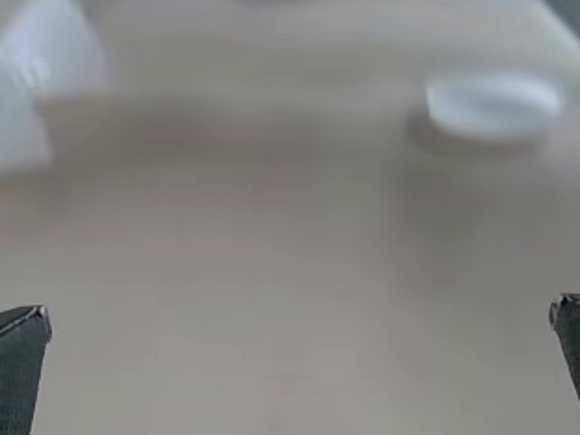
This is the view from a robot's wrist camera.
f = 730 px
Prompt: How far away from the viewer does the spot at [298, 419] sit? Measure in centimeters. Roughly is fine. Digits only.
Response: 17

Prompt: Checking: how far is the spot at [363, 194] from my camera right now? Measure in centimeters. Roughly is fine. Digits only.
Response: 28

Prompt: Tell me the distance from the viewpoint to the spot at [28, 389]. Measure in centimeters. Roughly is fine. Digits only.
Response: 9

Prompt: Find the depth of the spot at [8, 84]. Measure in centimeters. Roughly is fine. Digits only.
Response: 29

